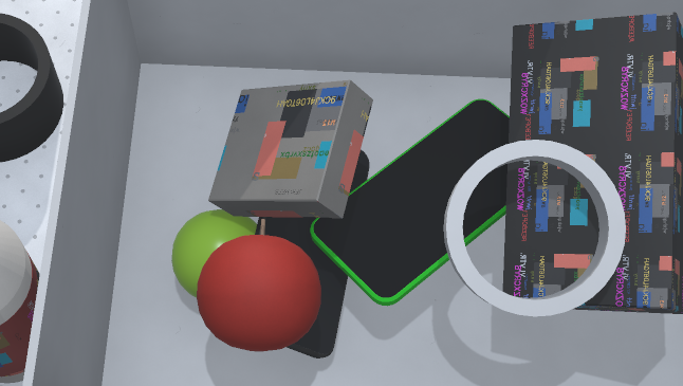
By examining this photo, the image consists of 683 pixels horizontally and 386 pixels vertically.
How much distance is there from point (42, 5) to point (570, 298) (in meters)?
0.45

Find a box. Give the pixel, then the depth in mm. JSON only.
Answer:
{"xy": [292, 150], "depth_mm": 581}

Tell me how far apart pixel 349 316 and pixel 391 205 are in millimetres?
80

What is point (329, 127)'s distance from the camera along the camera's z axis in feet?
1.88

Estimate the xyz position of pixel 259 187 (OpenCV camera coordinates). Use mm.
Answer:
(-47, -3, 584)

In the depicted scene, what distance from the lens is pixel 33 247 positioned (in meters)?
0.67

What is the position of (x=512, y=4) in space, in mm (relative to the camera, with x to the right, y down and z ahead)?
(110, -122, 667)

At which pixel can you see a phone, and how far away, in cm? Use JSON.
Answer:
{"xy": [413, 204], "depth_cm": 63.5}

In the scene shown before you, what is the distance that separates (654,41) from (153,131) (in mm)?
337

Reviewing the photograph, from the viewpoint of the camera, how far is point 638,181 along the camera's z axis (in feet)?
1.85

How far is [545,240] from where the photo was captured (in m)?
0.58

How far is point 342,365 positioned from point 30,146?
0.26 meters

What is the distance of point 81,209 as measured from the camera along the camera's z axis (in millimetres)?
551

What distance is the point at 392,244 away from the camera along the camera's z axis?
24.41 inches

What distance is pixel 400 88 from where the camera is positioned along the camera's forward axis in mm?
737

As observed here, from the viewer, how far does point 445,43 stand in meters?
0.71
